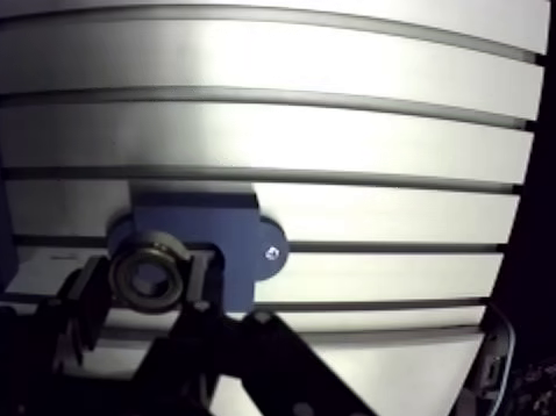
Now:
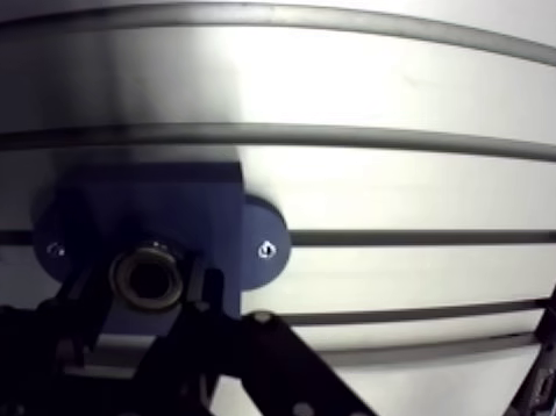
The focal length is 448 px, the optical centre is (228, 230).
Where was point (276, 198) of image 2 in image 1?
[279, 218]
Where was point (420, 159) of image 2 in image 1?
[381, 193]
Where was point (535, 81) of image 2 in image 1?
[468, 136]
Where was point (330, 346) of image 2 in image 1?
[314, 328]
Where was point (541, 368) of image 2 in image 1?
[488, 355]
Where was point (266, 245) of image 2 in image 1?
[272, 250]
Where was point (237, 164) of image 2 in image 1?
[254, 195]
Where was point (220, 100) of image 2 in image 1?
[243, 152]
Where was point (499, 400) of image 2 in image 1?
[453, 378]
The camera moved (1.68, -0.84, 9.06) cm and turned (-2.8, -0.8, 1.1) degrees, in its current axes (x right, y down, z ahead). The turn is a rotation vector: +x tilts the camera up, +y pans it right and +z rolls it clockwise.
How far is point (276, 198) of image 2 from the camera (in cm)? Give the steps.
Match in image 1: (279, 218)
Lens distortion: small
Corrected for the turn = (279, 218) rotated by (2.8, 0.8, -1.1) degrees = (285, 195)
Shift in x = 285 - 276 = 9 px, too small to triangulate
Depth by eye: about 19.6 cm
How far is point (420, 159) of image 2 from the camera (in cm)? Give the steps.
Match in image 1: (381, 193)
Lens distortion: too large to triangulate
Depth by eye: about 18.8 cm
